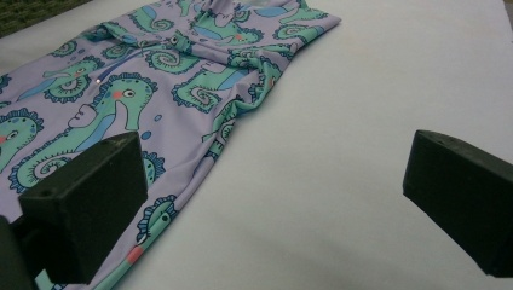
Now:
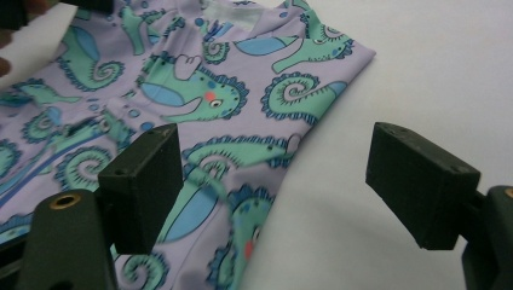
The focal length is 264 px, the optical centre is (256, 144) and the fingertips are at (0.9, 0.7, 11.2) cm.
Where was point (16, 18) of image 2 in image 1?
out of view
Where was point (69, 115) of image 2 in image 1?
[142, 38]
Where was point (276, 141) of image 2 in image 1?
[284, 45]
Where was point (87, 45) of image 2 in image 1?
[149, 11]
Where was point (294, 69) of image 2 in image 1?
[293, 22]
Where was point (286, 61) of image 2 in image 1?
[287, 18]
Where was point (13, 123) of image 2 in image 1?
[95, 48]
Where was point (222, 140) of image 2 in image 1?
[250, 48]
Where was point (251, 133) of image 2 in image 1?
[268, 44]
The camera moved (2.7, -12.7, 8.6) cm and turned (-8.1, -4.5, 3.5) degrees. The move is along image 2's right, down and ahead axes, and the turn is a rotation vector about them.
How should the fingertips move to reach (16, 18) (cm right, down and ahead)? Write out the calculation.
In image 1: out of view, so can't triangulate
Estimated depth ≈ 21.1 cm
Right of the camera ≈ -19.3 cm
Down from the camera ≈ -10.2 cm
Offset = (right, down, depth) - fingertips = (-19.3, -10.2, 21.1) - (0.9, 0.7, 11.2) = (-20.2, -10.9, 9.9) cm
Would closing now pinch that exact spot? no
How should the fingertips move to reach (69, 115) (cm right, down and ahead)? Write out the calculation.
In image 1: (142, 38)
Lens distortion: small
Without the rotation = (142, 38) rotated by (8.1, 4.5, -3.5) degrees = (152, 3)
Parallax in y = 3 - 115 = -112 px
Pixels from centre = 3 - 144 = -141 px
Depth = (focal length × move down - pixels from centre × move ahead) / parallax = (264 × (-12.7) - (-141) × 8.6) / (-112) = (-3352.8 - (-1212.6)) / (-112) = -2140.2 / (-112) = 19.1 cm
Right of the camera ≈ -13.7 cm
Down from the camera ≈ -2.2 cm
Offset = (right, down, depth) - fingertips = (-13.7, -2.2, 19.1) - (0.9, 0.7, 11.2) = (-14.6, -2.9, 7.9) cm
Would closing now pinch that exact spot? no
